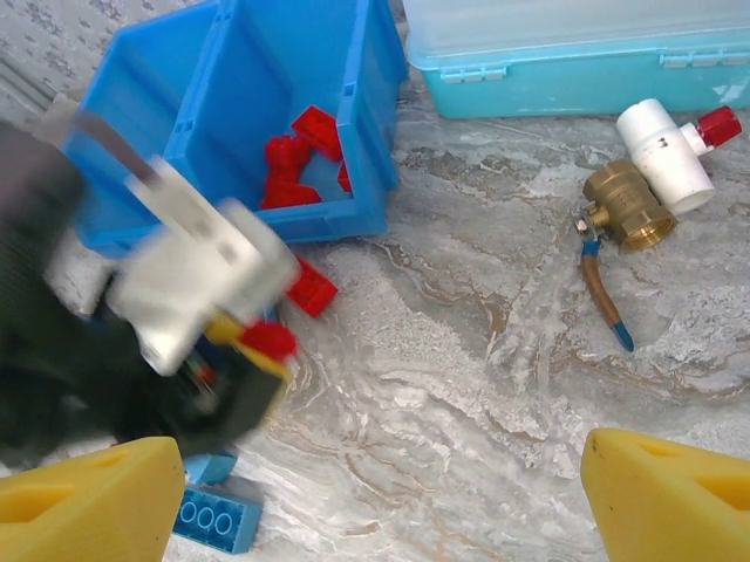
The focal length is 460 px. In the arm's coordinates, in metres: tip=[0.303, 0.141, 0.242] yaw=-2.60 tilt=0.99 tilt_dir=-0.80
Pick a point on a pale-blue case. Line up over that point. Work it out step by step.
Pale-blue case: at (563, 60)
Going straight down, the gripper lands at: (507, 506)
Offset right in the picture ≈ 0.092 m
Offset up in the picture ≈ 0.283 m
Picture right, in the arm's axes = (cos(yaw), sin(yaw)) = (cos(-2.60), sin(-2.60)) = (-0.857, -0.516)
Picture up, in the arm's axes = (-sin(yaw), cos(yaw)) = (0.516, -0.857)
Move = offset right × picture right + offset up × picture up = 0.092 × (-0.857, -0.516) + 0.283 × (0.516, -0.857) = (0.067, -0.290) m
Goal = tip + move = (0.303, 0.141) + (0.067, -0.290) = (0.370, -0.149) m
Distance to move = √(0.067² + (-0.290)²) = 0.298 m
Lined up before moving (within 0.02 m)? 0.298 ≥ 0.02, so no
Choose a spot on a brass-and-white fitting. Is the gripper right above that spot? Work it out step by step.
Brass-and-white fitting: at (639, 193)
Going straight down, the gripper lands at: (507, 506)
Offset right in the picture ≈ 0.118 m
Offset up in the picture ≈ 0.180 m
Picture right, in the arm's axes = (cos(yaw), sin(yaw)) = (cos(-2.60), sin(-2.60)) = (-0.857, -0.516)
Picture up, in the arm's axes = (-sin(yaw), cos(yaw)) = (0.516, -0.857)
Move = offset right × picture right + offset up × picture up = 0.118 × (-0.857, -0.516) + 0.180 × (0.516, -0.857) = (-0.008, -0.215) m
Goal = tip + move = (0.303, 0.141) + (-0.008, -0.215) = (0.295, -0.074) m
Distance to move = √((-0.008)² + (-0.215)²) = 0.215 m
Lined up (within 0.02 m)? 0.215 ≥ 0.02, so no
